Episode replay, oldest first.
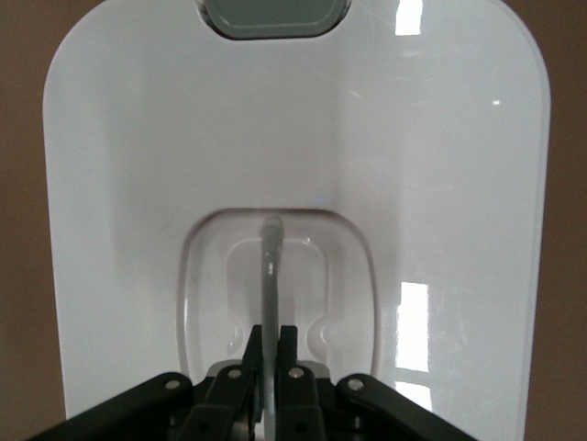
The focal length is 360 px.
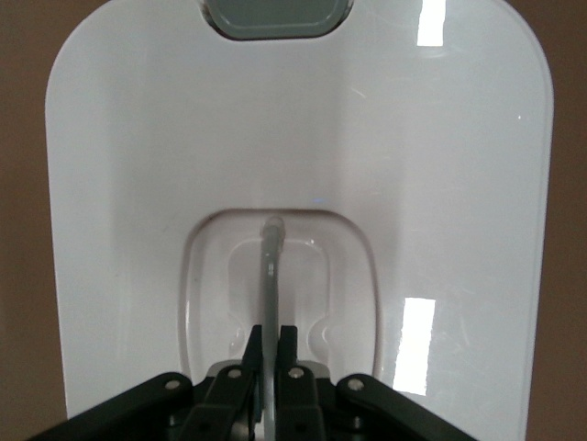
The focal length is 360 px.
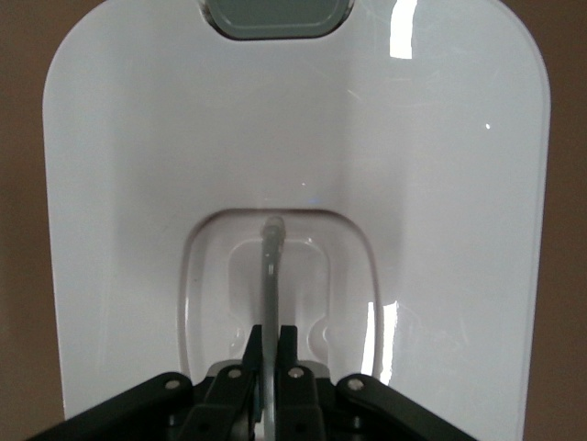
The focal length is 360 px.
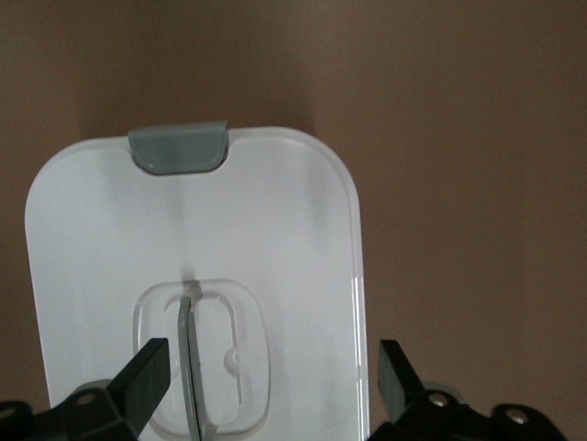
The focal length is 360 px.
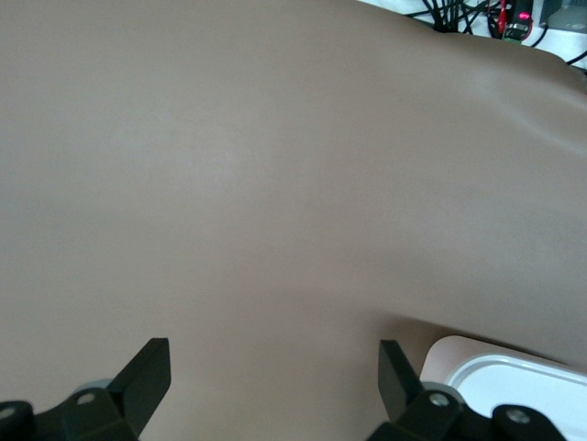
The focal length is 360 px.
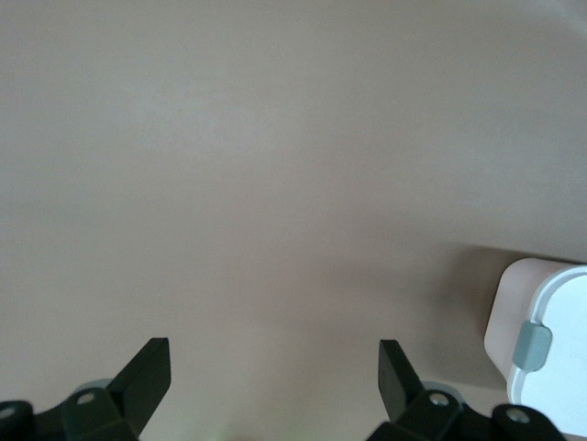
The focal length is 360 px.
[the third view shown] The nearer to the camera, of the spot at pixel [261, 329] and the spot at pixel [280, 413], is the spot at pixel [280, 413].
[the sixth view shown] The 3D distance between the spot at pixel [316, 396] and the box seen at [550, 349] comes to 15.4 inches.
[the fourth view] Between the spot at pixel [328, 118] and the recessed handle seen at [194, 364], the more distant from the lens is the spot at pixel [328, 118].
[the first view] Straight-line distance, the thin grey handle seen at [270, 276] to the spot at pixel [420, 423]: 3.2 inches.
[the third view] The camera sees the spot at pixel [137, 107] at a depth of 6.3 inches.
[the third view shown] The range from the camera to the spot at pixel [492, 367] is 6.3 inches.
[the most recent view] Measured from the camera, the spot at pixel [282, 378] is 26.1 inches away.
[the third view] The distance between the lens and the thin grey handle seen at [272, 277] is 6.0 inches.
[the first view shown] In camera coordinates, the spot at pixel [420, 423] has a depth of 3.7 inches.
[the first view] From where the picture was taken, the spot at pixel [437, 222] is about 6.0 inches away.
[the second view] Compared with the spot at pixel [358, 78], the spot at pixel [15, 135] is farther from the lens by 7.8 inches.
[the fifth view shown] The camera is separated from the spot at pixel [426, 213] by 22.6 inches.
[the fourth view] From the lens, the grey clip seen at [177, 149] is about 9.1 inches away.
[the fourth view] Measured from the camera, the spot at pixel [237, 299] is 9.8 inches away.
